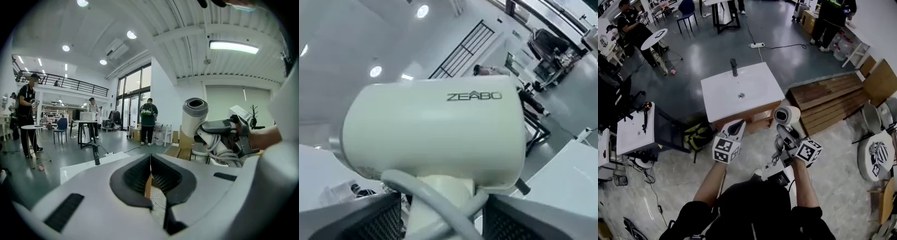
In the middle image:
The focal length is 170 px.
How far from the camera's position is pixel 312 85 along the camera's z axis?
455.5 centimetres

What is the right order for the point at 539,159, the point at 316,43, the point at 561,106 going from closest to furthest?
the point at 539,159, the point at 561,106, the point at 316,43

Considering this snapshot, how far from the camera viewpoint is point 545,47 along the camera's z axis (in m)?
3.886

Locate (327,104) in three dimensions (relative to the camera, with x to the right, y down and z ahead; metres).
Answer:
(-4.853, -0.596, 5.678)

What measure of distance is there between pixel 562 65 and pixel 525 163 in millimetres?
3359

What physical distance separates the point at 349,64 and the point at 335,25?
168.5cm

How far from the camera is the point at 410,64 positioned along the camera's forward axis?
7024 millimetres

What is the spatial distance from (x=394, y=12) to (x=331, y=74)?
9.998 ft

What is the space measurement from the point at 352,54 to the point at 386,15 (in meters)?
1.798

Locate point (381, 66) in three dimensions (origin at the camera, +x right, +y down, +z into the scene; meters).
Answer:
(-2.807, -2.244, 6.468)

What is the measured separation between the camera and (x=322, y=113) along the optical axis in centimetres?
584.3

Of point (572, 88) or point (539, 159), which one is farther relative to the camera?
point (572, 88)

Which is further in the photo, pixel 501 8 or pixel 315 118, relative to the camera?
pixel 315 118

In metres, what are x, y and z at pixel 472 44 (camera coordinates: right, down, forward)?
(0.974, -3.047, 6.298)

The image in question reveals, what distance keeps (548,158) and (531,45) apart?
392.5 centimetres

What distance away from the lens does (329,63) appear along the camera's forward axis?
14.804 feet

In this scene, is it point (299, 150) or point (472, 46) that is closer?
point (299, 150)

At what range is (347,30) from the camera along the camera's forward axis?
13.541ft

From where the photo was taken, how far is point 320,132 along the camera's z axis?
21.164 feet

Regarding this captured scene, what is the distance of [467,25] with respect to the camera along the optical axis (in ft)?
20.569

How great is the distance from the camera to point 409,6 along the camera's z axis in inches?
195.00

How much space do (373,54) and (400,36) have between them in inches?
50.95

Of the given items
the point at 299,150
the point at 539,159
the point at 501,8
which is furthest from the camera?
the point at 501,8
